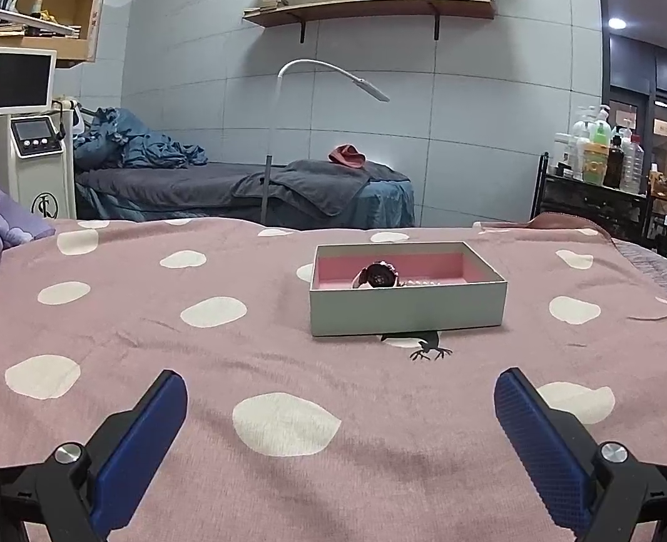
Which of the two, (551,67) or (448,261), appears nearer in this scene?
(448,261)

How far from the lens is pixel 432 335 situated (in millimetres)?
373

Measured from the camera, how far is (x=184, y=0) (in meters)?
1.97

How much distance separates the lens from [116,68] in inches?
92.21

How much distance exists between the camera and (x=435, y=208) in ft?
5.43

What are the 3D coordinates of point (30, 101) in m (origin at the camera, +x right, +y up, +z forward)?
(-1.277, 0.696, 1.120)

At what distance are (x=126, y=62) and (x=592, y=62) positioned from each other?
10.019 feet

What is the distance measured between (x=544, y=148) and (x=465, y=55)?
51.8 cm

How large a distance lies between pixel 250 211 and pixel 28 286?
0.83 meters

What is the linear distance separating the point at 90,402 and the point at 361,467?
193mm

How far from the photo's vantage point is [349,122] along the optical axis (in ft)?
5.66

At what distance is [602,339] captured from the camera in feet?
1.04

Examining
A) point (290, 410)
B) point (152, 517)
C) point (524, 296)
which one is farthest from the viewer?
point (524, 296)

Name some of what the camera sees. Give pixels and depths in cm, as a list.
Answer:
- jewelry box [406,308]: 37.0 cm

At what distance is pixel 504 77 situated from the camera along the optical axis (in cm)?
134.7

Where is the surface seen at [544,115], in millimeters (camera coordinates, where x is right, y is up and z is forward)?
(865, 635, 1319)

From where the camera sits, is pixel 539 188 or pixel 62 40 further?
pixel 62 40

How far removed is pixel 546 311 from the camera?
0.39 meters
